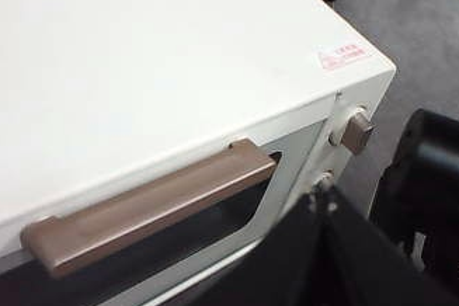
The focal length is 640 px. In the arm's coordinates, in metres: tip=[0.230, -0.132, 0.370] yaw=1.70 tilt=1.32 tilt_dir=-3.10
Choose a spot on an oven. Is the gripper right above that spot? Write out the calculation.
Oven: pixel (75, 65)
Going straight down, the gripper lands: below the image
Gap right in the image ~ -0.100 m
Gap up in the image ~ 0.215 m
Image right, in the arm's axes = (cos(yaw), sin(yaw)) = (cos(1.70), sin(1.70)) = (-0.129, 0.992)
Image up, in the arm's axes = (-sin(yaw), cos(yaw)) = (-0.992, -0.129)
Move = gap right * image right + gap up * image up = -0.100 * (-0.129, 0.992) + 0.215 * (-0.992, -0.129) = (-0.200, -0.127) m
Target = tip + move = (0.230, -0.132) + (-0.200, -0.127) = (0.030, -0.259) m
Length of the move = sqrt((-0.200)**2 + (-0.127)**2) = 0.237 m
Lined up (within 0.02 m)? 0.237 >= 0.02, so no
